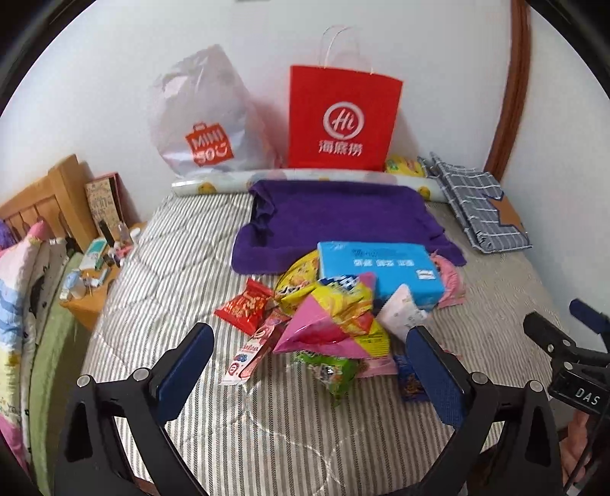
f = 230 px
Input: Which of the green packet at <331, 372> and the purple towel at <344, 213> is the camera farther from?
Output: Between the green packet at <331, 372> and the purple towel at <344, 213>, the greater distance from the camera belongs to the purple towel.
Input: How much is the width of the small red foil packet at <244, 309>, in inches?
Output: The small red foil packet at <244, 309> measures 1.7in across.
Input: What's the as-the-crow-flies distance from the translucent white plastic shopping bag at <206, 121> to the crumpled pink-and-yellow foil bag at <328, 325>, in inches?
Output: The translucent white plastic shopping bag at <206, 121> and the crumpled pink-and-yellow foil bag at <328, 325> are 16.8in apart.
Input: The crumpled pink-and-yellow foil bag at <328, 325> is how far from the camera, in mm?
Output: The camera is separated from the crumpled pink-and-yellow foil bag at <328, 325> by 182mm.
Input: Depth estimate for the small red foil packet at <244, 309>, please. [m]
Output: The z-distance from the camera to the small red foil packet at <244, 309> is 0.256m.
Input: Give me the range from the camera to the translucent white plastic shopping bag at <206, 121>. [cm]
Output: From where the picture was taken, the translucent white plastic shopping bag at <206, 121> is about 36.5cm away.
